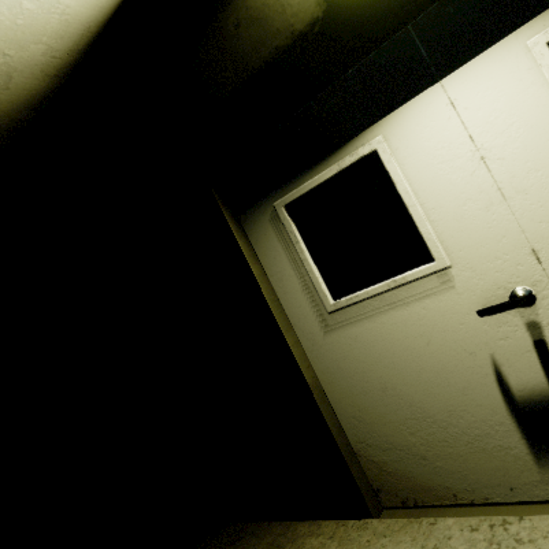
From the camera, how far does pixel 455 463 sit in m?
2.64

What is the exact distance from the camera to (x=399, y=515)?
114 inches

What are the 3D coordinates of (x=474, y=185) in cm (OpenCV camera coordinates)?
(98, -45, 216)

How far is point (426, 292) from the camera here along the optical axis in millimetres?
2443

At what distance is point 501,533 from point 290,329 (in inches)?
60.4

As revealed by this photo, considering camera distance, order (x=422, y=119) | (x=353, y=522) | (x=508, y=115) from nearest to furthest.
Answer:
(x=508, y=115) < (x=422, y=119) < (x=353, y=522)

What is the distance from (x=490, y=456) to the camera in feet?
8.24

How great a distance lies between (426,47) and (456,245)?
1.00 m

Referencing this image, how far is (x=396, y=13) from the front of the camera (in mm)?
2013

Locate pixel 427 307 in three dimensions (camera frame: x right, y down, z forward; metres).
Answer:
(0.84, 0.17, 2.46)

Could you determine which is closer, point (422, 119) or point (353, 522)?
point (422, 119)

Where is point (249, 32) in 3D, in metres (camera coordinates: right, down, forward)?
(-0.14, -1.42, 2.45)

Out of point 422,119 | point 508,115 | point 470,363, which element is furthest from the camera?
point 470,363

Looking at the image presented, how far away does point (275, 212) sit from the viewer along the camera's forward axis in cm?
283

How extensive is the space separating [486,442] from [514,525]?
1.25ft

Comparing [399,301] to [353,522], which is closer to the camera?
[399,301]

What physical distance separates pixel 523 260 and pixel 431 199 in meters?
0.52

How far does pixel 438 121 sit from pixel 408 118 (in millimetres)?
150

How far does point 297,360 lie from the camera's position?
294cm

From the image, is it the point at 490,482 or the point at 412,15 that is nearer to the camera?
the point at 412,15

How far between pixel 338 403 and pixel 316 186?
4.68 feet

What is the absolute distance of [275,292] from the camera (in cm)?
301

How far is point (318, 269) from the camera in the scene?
2.80 m
